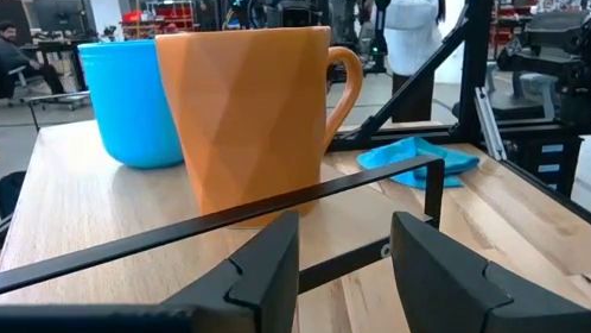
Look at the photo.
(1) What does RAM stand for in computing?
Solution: Random access memory
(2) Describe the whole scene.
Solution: A dark two-fingered gripper reaches over a light wooden tabletop holding an orange mug, a blue cup and a crumpled blue cloth, with a thin black metal frame in front of them. Behind the table is a busy workspace with equipment and black framing. A person is seated at the left and another person in a white top is standing further back.
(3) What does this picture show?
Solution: An orange mug and a blue cup stand on a wooden table behind a thin black metal frame, with dark gripper fingers in the foreground.
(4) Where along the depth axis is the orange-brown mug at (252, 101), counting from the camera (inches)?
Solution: about 6.9 inches
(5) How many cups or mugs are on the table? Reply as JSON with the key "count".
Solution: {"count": 2}
